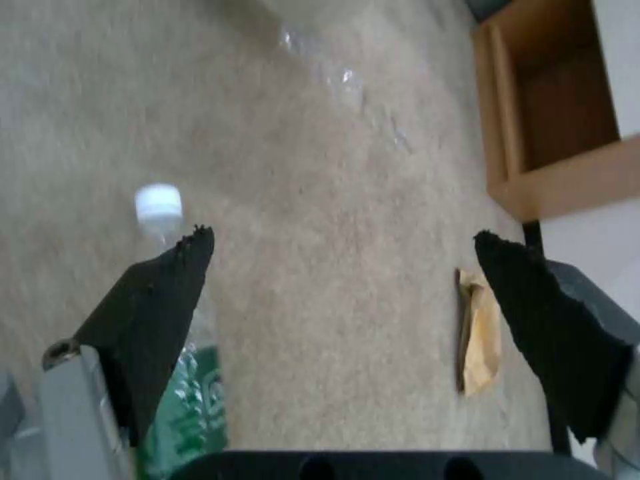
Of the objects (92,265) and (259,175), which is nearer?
(92,265)

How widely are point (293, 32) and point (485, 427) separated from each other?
0.64 metres

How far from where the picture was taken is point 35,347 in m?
0.21

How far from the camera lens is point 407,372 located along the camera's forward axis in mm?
482

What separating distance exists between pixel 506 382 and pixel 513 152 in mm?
443

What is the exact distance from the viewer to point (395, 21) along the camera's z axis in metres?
0.60

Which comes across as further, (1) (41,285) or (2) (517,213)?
(2) (517,213)

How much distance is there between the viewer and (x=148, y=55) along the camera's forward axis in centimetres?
28.3

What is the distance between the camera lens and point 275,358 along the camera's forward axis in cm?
33.0

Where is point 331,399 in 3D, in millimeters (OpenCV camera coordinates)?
(12, 137, 374)

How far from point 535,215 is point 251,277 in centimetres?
102.5

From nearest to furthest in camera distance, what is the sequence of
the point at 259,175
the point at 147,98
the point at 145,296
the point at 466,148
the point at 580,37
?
the point at 145,296 < the point at 147,98 < the point at 259,175 < the point at 466,148 < the point at 580,37

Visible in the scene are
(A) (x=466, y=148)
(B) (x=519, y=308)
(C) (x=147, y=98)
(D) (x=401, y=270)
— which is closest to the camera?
(B) (x=519, y=308)

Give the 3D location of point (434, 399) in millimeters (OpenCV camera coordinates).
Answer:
(185, 192, 523)

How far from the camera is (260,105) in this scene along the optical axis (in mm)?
359

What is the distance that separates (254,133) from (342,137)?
144mm

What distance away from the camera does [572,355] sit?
0.08 metres

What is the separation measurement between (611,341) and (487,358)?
1.910 ft

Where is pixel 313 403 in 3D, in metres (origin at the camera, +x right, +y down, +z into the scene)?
(-0.008, 0.134, 0.356)

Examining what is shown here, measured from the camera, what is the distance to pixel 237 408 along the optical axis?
295mm

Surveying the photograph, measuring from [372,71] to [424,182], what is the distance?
180mm

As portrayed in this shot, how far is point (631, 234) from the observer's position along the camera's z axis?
2.978 ft
